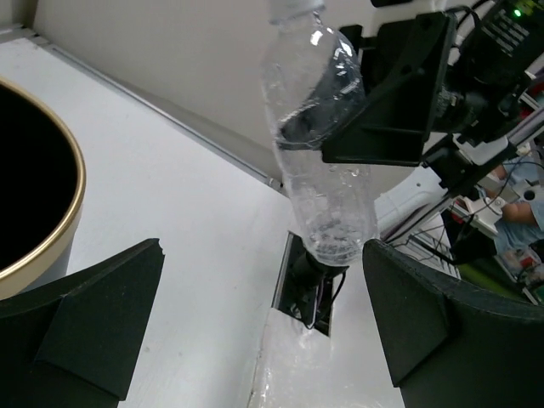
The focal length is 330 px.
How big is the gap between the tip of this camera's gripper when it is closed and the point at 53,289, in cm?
8.1

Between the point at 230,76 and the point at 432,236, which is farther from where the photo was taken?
the point at 432,236

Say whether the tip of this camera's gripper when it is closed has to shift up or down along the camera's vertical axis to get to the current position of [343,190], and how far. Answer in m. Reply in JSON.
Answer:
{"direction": "up", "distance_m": 0.029}

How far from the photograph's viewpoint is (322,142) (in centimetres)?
21.5

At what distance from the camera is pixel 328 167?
0.228 m

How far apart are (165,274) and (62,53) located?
0.598 meters

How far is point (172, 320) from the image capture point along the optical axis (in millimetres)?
487

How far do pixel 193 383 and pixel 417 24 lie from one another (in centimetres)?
47.2

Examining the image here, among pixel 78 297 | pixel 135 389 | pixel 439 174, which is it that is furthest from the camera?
pixel 439 174

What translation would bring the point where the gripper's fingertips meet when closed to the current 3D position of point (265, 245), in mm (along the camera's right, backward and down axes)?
(-12, -540, 59)

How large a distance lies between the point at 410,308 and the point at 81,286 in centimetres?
9.4

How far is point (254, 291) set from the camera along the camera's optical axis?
0.599 m

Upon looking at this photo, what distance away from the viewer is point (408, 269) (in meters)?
0.102

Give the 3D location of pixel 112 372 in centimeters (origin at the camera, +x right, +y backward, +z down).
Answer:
(-5.1, -10.5, 5.2)

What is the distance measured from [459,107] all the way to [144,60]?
0.731 m

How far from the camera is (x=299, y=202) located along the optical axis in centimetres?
24.9

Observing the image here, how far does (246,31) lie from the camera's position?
28.03 inches

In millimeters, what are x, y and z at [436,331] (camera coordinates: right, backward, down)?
(40, -82, 31)

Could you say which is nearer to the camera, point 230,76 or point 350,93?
point 350,93

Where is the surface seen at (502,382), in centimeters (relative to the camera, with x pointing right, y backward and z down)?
(4.3, -6.2, 3.2)

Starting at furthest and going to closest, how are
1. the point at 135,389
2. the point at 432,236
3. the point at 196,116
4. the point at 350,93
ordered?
1. the point at 432,236
2. the point at 196,116
3. the point at 135,389
4. the point at 350,93

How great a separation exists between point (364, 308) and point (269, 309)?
9.55 inches

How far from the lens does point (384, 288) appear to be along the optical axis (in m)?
0.121

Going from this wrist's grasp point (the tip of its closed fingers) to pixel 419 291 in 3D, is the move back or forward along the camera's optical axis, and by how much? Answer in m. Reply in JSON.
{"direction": "back", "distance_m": 0.058}

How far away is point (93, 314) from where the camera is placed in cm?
9.4

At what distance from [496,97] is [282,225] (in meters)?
0.515

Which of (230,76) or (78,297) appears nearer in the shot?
(78,297)
